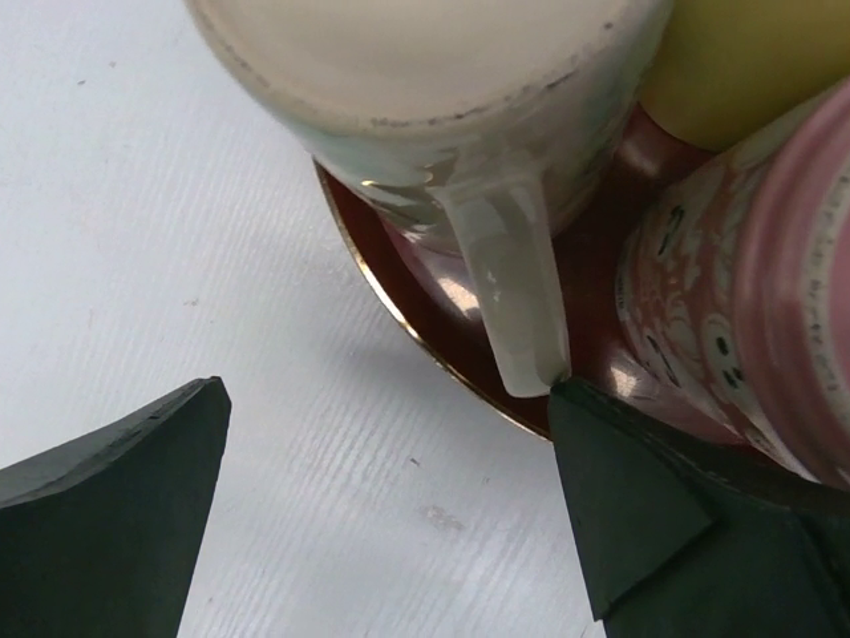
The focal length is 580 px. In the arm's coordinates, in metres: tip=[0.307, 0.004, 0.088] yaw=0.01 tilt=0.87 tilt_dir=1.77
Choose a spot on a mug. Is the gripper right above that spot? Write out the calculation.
Mug: at (453, 100)
Spot straight below the gripper: (429, 364)
Error right in the image ~ 0.026 m
Error up in the image ~ 0.049 m
Image right, in the arm's axes = (cos(yaw), sin(yaw)) = (cos(0.01), sin(0.01)) = (1.000, 0.010)
Image up, in the arm's axes = (-sin(yaw), cos(yaw)) = (-0.010, 1.000)
Move = error right * image right + error up * image up = 0.026 * (1.000, 0.010) + 0.049 * (-0.010, 1.000) = (0.026, 0.049) m
Target = tip + move = (0.307, 0.004) + (0.026, 0.049) = (0.333, 0.053) m
Distance to move = sqrt(0.026**2 + 0.049**2) = 0.055 m
Lined up (within 0.02 m)? 0.055 >= 0.02, so no
